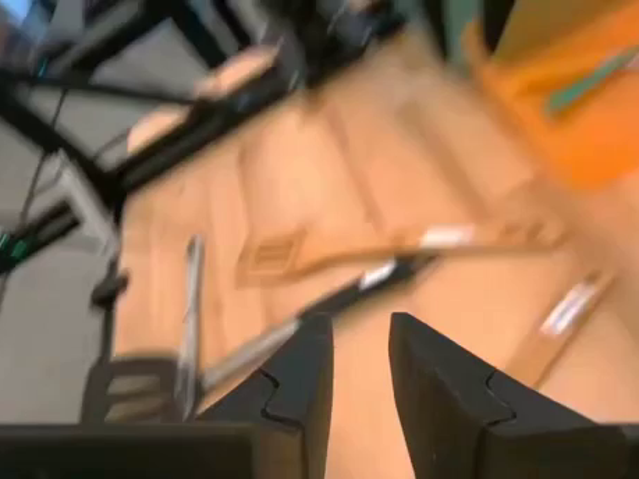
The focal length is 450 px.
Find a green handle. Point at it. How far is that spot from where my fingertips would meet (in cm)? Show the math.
Where the fingertips would meet: pixel (366, 329), depth ≈ 10.9 cm
Green handle: pixel (564, 98), depth ≈ 39.2 cm
Ahead = object depth − fingertip depth = 39.2 − 10.9 = 28.3 cm
Right of the fingertips ≈ 20.1 cm
Down from the fingertips ≈ -15.4 cm
Straight-line distance = √(ahead² + right² + down²) = √(28.3² + 20.1² + (-15.4)²) = 38.0 cm
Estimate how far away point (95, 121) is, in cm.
314.6
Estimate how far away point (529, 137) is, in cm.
39.9
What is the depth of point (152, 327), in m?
0.495
